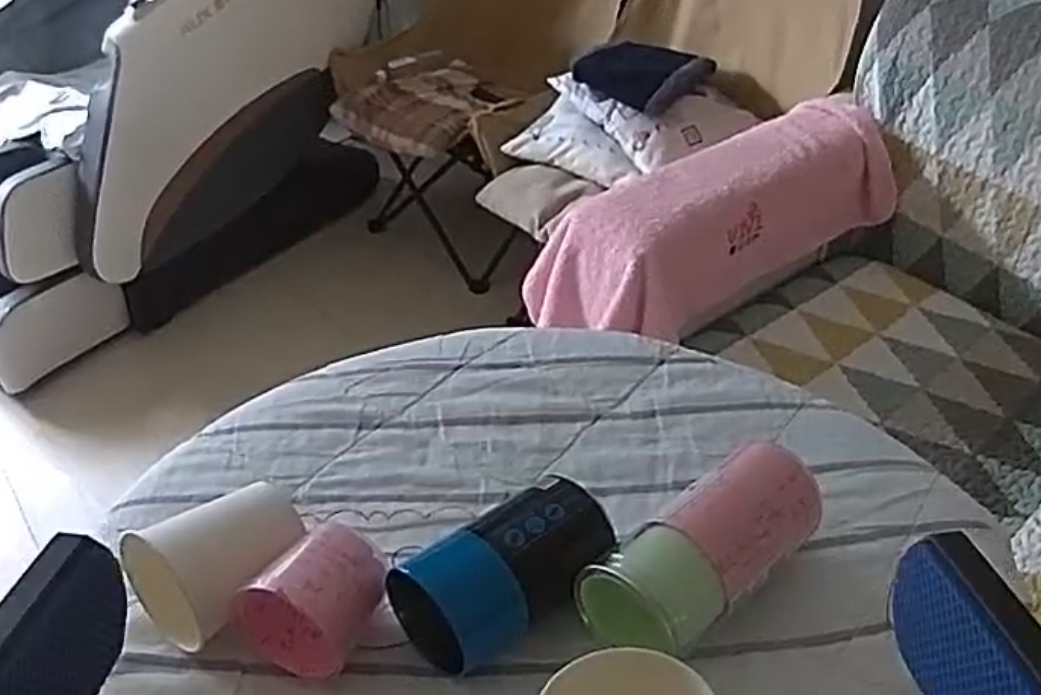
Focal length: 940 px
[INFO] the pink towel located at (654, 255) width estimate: 213 mm
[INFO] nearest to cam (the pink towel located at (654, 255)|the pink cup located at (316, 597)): the pink cup
